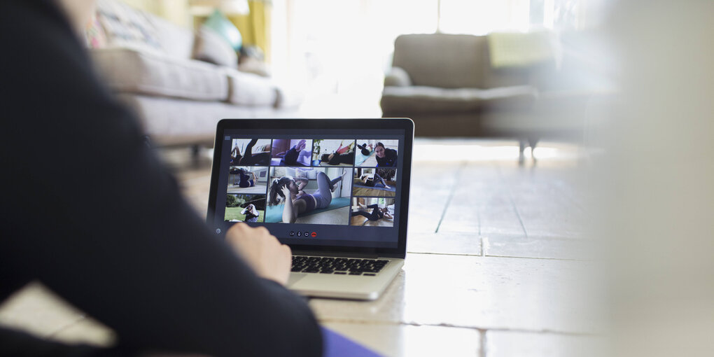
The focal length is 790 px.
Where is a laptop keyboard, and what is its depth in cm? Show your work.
Position in the image: (337, 265)
Opposite edges: (292, 263), (383, 267)
Apparent size = √((383 - 292)² + (267 - 263)²) = 91 px
Actual size ≈ 14.1 cm
Distance from the camera = focal length × actual size / apparent size = 790 × 14.1 / 91 = 122.4 cm
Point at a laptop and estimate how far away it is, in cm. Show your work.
Position in the image: (320, 197)
Opposite edges: (215, 141), (405, 243)
Apparent size = √((405 - 215)² + (243 - 141)²) = 216 px
Actual size ≈ 35.7 cm
Distance from the camera = focal length × actual size / apparent size = 790 × 35.7 / 216 = 130.6 cm
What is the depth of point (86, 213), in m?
0.656
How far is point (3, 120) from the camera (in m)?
0.642
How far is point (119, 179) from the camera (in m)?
0.661
